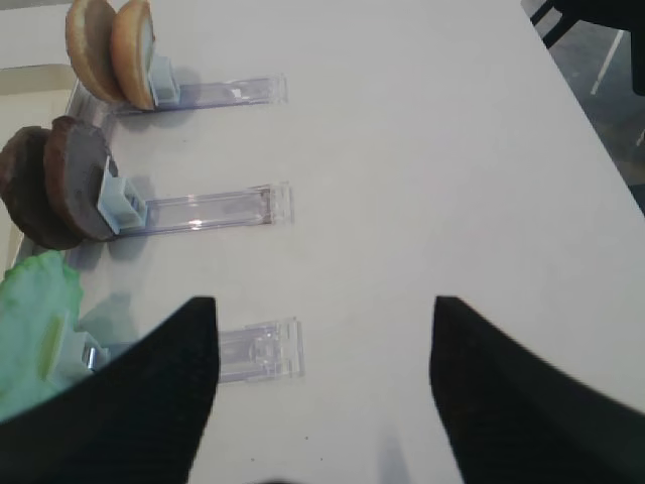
**Question:** What's the depth of the surface at (121, 360) in this frame?
**Answer:** I'd estimate 8.7 centimeters.

**Question:** Give the pixel coordinates of the lettuce.
**Answer:** (35, 314)

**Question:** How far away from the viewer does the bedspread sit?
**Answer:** I don't see the bedspread anywhere in the frame.

